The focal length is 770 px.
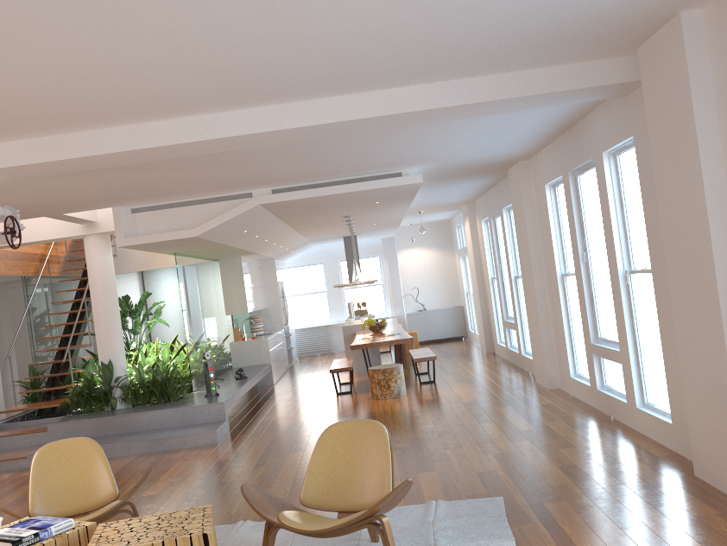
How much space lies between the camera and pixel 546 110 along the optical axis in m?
6.21

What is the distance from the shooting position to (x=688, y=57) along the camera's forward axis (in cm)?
436

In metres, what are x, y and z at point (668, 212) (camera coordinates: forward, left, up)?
(4.89, -1.93, 0.38)

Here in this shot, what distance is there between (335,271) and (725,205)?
14.2 m

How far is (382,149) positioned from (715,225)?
330cm

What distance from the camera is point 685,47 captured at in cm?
436

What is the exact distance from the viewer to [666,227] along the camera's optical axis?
4.94 meters

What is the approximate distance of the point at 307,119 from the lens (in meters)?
5.20

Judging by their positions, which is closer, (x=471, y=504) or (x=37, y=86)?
(x=37, y=86)

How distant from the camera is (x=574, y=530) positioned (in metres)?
4.28

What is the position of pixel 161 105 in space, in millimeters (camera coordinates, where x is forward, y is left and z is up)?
(4832, 1278, 1059)

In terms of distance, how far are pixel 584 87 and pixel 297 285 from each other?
44.8 ft

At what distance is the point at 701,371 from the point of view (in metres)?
4.70

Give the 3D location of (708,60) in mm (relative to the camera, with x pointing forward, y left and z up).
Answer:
(4357, -1936, 1190)

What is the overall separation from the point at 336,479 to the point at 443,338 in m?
13.1

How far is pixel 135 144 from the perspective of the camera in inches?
205

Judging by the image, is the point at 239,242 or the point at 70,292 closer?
the point at 239,242

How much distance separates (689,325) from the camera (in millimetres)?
4793

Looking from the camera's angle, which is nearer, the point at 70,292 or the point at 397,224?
the point at 70,292

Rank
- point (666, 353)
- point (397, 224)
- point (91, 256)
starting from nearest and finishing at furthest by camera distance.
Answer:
point (666, 353)
point (91, 256)
point (397, 224)

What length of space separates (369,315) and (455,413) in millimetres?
7239

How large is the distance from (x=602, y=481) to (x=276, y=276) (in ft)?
36.6

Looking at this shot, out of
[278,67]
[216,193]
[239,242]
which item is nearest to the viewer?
[278,67]
